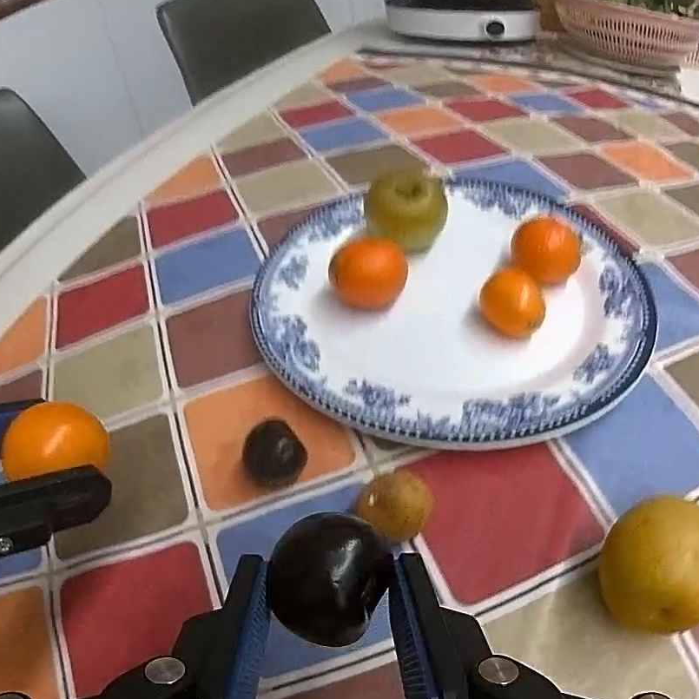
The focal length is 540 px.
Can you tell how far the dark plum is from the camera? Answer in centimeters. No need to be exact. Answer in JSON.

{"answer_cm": 11}

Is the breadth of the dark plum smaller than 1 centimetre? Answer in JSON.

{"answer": false}

